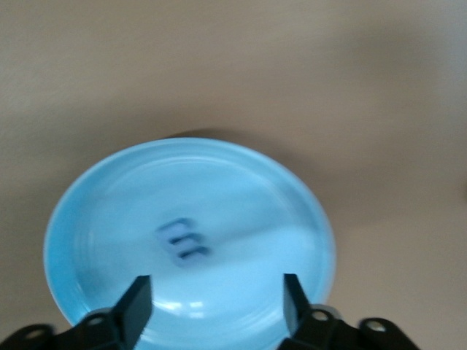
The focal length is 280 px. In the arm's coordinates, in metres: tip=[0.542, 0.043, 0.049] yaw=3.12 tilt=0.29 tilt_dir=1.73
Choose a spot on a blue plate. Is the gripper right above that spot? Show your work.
Blue plate: pixel (203, 215)
Spot straight below the gripper: (218, 234)
Gap right in the picture: about -0.010 m
Gap up in the picture: about 0.017 m
Picture right, in the arm's axes = (cos(yaw), sin(yaw)) = (cos(3.12), sin(3.12)) = (-1.000, 0.022)
Picture up, in the arm's axes = (-sin(yaw), cos(yaw)) = (-0.022, -1.000)
Move = gap right * picture right + gap up * picture up = -0.010 * (-1.000, 0.022) + 0.017 * (-0.022, -1.000) = (0.010, -0.017) m
New position = tip + move = (0.542, 0.043) + (0.010, -0.017) = (0.552, 0.026) m
Length of the move = sqrt(0.010^2 + (-0.017)^2) = 0.01972 m
Lined up (within 0.02 m)? 0.01972 < 0.02, so yes
